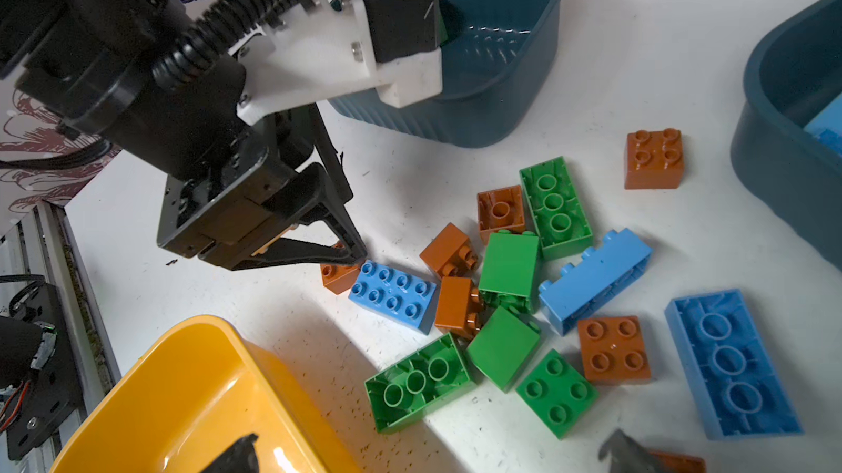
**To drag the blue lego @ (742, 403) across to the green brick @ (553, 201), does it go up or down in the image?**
Up.

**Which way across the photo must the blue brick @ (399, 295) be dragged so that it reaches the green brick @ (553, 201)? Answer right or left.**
Right.

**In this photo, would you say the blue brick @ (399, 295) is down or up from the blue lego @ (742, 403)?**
Up.

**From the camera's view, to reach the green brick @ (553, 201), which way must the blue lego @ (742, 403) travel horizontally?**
Left.

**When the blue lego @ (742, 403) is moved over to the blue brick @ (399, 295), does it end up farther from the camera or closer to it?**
Farther.

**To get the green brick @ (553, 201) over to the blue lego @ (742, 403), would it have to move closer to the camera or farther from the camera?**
Closer.

